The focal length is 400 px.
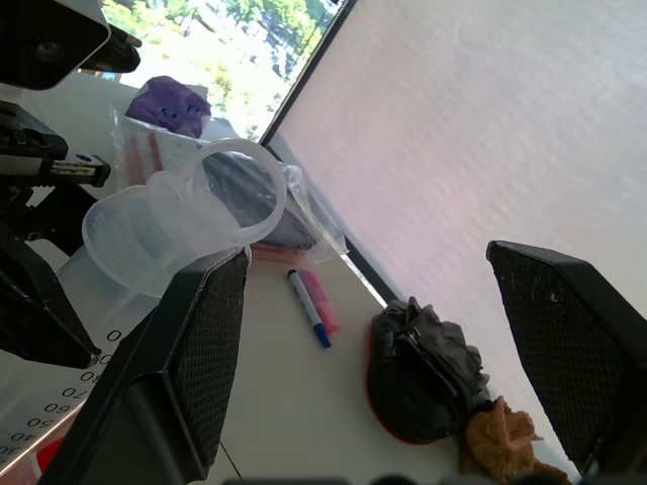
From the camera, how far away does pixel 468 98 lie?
78.9cm

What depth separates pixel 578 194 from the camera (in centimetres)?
67.8

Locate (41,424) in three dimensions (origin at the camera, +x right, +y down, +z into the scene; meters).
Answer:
(-0.096, 0.064, 0.138)

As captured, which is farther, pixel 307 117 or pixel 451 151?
pixel 307 117

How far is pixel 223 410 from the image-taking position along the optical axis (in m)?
0.08

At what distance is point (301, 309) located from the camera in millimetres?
555

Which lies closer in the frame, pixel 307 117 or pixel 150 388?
pixel 150 388

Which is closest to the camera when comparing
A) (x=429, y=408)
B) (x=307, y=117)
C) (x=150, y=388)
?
(x=150, y=388)

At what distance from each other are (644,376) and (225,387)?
0.07 m

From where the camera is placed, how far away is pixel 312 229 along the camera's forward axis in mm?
606

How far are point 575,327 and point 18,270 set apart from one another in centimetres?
13.1

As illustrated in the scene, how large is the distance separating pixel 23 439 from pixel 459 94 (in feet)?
2.79

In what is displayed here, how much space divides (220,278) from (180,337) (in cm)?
2.0

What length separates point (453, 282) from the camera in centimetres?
81.5

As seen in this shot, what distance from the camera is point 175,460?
0.07 meters

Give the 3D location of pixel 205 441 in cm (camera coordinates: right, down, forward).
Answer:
(-2.0, 3.5, 7.0)

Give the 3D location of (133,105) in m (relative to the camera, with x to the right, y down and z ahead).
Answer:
(-0.296, -0.220, 0.645)

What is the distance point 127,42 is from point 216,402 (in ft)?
0.47

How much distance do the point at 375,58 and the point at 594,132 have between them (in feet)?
1.59

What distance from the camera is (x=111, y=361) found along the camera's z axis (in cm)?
6.2

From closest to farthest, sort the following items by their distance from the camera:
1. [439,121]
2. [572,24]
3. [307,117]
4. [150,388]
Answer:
[150,388] < [572,24] < [439,121] < [307,117]

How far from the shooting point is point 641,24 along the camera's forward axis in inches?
24.47
